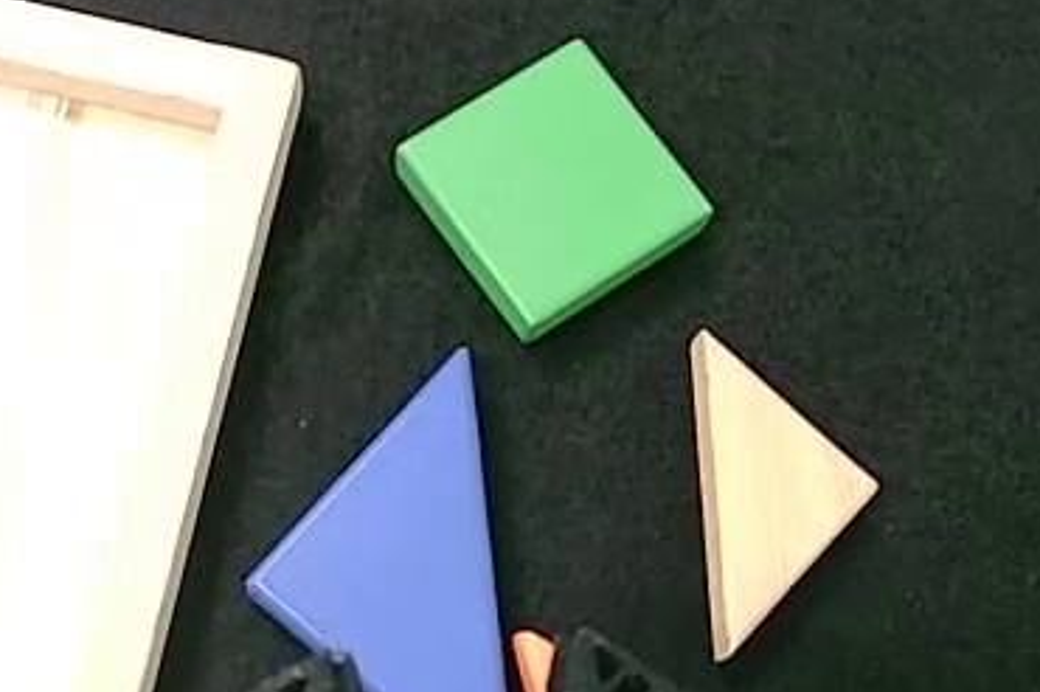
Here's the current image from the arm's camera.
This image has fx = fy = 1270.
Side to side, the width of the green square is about 3.6 cm.
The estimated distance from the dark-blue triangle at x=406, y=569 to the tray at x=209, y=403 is 3.8 cm.
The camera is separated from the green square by 19.2 cm.
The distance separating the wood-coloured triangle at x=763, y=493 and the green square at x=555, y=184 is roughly 5.6 cm.
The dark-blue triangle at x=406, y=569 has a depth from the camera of 17.7 cm.
